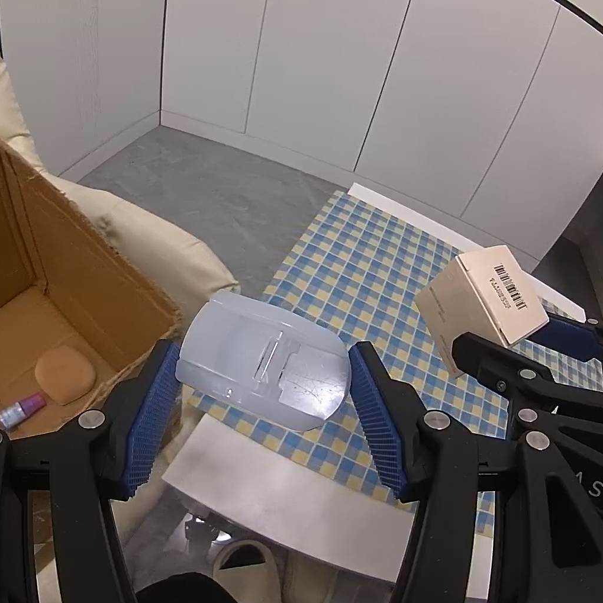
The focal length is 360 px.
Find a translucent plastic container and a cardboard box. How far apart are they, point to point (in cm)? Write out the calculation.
Translucent plastic container: at (258, 358), depth ~ 11.1 cm
Cardboard box: at (482, 294), depth ~ 14.4 cm
Difference in the image plane ~ 10.3 cm
Depth difference = 14.4 - 11.1 = 3.3 cm
Distance = sqrt(difference in the image plane**2 + depth difference**2) = sqrt(10.3**2 + 3.3**2) = 10.8 cm
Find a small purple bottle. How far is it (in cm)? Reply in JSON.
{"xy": [28, 406], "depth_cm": 29.0}
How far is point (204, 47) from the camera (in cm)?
124.1
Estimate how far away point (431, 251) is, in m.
0.524
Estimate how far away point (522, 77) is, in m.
0.844
